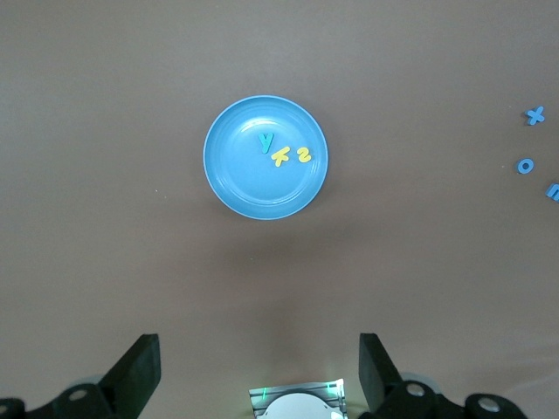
**Question:** The gripper tips — how far from the blue plate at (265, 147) in centimeters?
**Answer:** 41.6 centimetres

